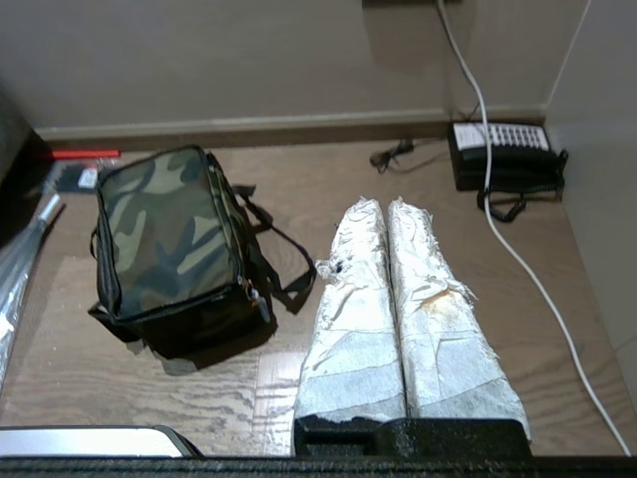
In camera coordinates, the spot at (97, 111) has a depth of 38.4 in.
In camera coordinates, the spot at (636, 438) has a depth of 24.0 in.
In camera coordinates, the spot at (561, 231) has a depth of 32.0 in.
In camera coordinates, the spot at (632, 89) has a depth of 24.0 in.
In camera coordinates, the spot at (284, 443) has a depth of 26.4 in.
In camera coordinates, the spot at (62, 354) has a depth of 31.3 in.
